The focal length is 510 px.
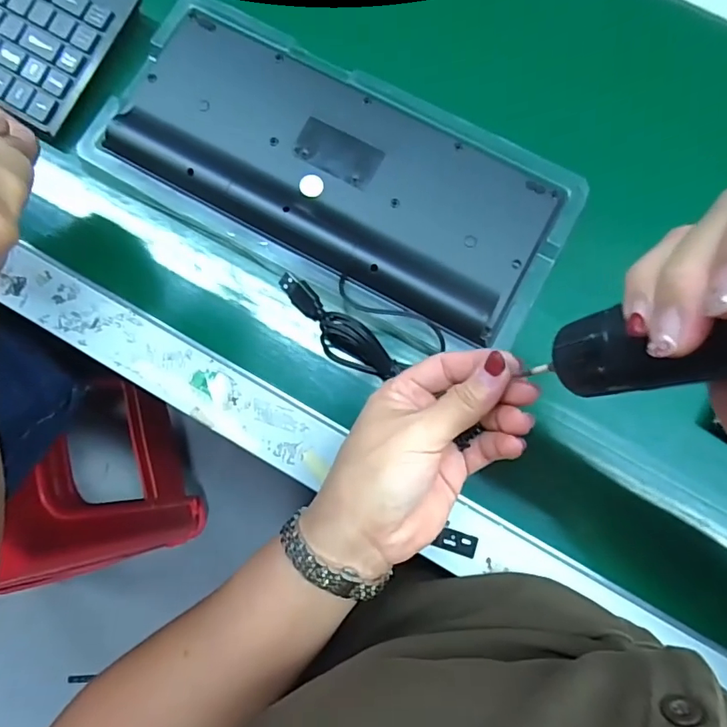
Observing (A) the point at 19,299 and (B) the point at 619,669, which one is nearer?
(B) the point at 619,669

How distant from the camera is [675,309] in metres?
0.148

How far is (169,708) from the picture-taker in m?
0.246

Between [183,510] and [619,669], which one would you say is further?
[183,510]

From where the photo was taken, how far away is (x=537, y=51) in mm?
412

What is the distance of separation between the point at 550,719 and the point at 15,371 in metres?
0.495

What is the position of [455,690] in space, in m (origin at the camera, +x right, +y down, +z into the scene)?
(0.038, 0.135, 0.209)

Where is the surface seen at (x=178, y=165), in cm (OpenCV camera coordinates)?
(-12.3, -13.1, 33.5)

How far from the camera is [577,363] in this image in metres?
0.208

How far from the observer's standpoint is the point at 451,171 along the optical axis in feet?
1.129

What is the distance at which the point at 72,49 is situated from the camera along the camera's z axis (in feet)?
1.171

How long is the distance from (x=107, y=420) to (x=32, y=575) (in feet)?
1.643

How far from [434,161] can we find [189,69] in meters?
0.186

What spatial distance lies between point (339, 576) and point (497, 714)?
90mm

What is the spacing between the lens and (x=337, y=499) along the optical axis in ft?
0.824

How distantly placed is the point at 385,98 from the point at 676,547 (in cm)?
36.8

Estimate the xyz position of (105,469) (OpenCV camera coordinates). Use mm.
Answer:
(-547, 224, 1071)

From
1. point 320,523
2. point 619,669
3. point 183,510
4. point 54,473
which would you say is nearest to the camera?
point 619,669

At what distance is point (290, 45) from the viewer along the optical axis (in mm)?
371

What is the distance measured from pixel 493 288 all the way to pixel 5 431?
0.445 meters

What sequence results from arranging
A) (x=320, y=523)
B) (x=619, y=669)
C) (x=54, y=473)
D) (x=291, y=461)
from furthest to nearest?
(x=54, y=473) → (x=291, y=461) → (x=320, y=523) → (x=619, y=669)

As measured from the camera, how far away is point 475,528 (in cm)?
32.2

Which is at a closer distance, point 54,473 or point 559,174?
point 559,174
